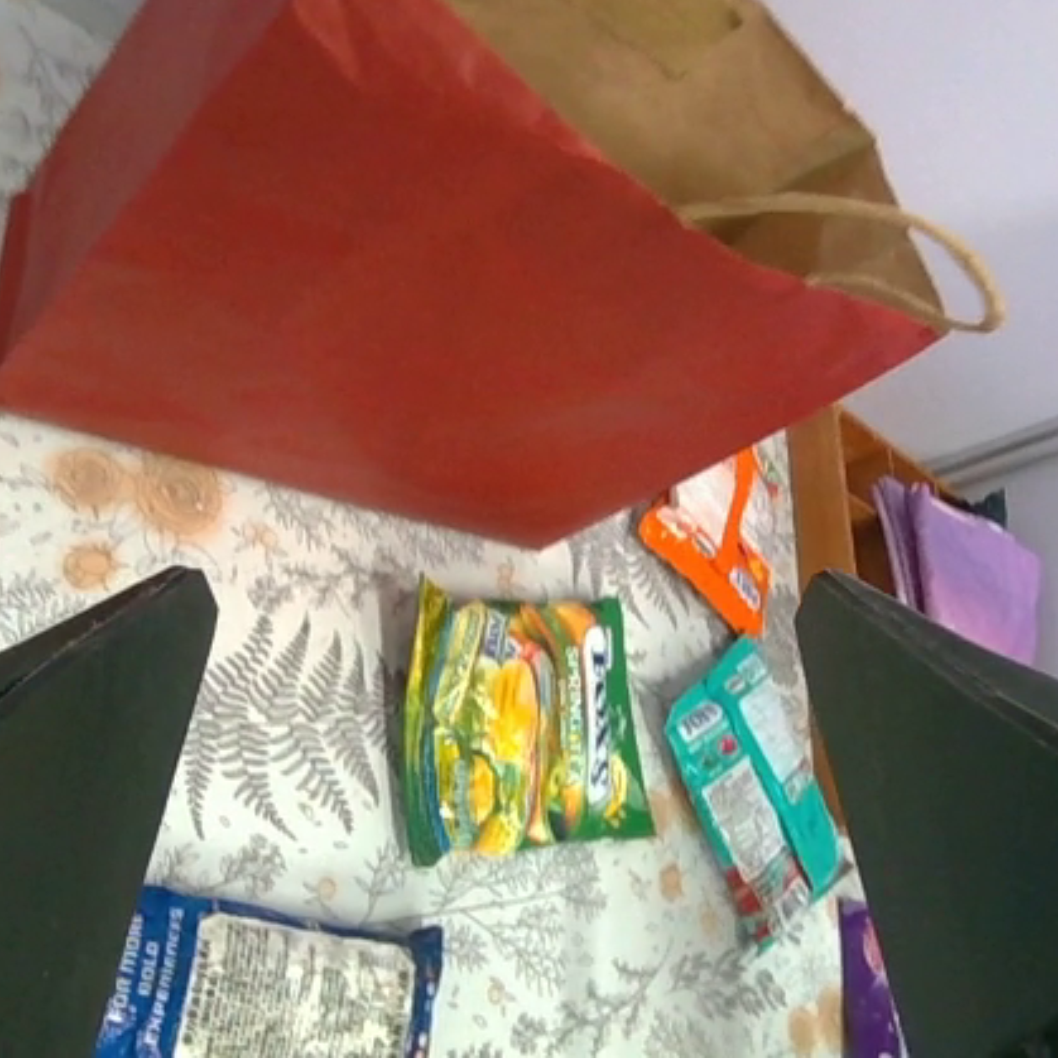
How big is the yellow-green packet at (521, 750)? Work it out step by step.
Actual span ≈ 12.6 cm
Edge pixels: (506, 599), (531, 848)
Span in pixels = √((531 − 506)² + (848 − 599)²) = 250 px
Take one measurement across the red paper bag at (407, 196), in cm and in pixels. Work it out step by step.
Actual span ≈ 38.7 cm
Edge pixels: (18, 196), (892, 196)
Span in pixels = 892 − 18 = 874 px
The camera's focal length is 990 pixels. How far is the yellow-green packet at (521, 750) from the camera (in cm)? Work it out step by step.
Distance from the camera = focal length × actual span ÷ span in pixels = 990 × 12.6 ÷ 250 = 49.9 cm
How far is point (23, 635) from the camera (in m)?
0.380
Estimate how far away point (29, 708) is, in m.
0.095
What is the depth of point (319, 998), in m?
0.378
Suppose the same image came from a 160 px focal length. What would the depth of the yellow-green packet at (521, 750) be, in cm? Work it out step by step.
Distance from the camera = focal length × actual span ÷ span in pixels = 160 × 12.6 ÷ 250 = 8.1 cm
